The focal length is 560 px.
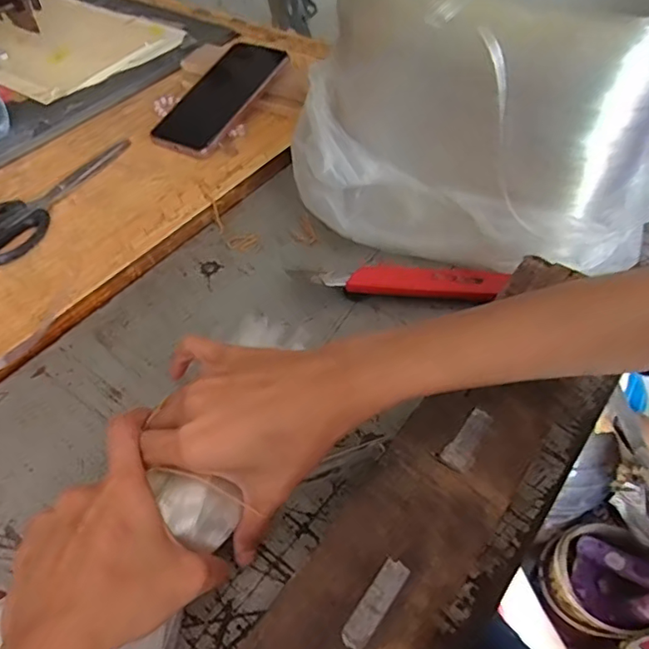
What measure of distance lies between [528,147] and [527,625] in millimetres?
867

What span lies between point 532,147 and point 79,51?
0.586m

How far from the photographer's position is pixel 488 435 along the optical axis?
0.315m

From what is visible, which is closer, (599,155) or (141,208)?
(599,155)

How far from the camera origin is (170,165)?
0.551 metres

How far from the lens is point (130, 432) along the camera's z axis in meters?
0.286

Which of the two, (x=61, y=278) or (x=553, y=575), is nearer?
(x=61, y=278)

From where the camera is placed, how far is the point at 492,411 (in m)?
0.323

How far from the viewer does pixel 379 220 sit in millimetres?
462

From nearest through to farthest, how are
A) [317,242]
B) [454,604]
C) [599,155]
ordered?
[454,604] < [599,155] < [317,242]

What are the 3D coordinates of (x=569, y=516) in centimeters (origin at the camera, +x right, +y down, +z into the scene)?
(41.6, 32.9, 97.4)

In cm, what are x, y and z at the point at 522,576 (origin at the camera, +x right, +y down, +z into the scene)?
(35.2, 45.0, 100.8)

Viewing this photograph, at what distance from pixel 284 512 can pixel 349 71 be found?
0.315 metres

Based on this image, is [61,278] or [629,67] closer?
[629,67]

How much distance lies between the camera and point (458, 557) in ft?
0.892

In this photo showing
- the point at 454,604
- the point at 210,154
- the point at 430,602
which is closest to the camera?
the point at 430,602

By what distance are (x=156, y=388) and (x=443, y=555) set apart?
0.225m

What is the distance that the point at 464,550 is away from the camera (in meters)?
0.274

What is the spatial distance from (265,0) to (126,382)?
1.239 m

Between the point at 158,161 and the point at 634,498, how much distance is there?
2.674ft

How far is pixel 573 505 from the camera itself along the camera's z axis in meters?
0.958

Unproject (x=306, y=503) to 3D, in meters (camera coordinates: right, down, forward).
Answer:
(-0.011, 0.109, 0.336)

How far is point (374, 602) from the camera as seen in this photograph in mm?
257
